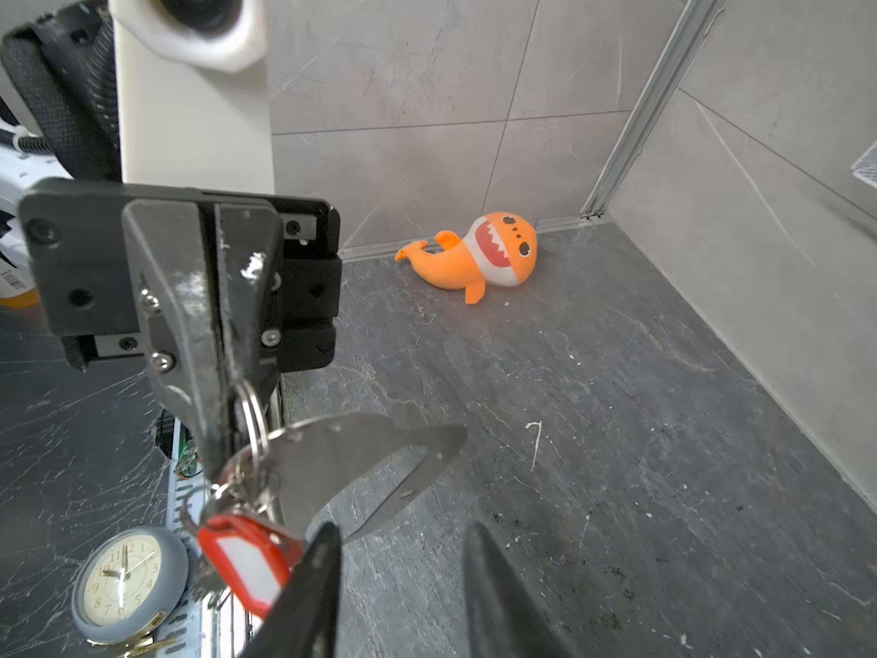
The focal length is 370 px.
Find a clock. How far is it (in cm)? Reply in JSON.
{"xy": [131, 578], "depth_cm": 33.7}
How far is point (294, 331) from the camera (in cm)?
16.1
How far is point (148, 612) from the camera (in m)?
0.324
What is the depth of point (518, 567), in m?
0.407
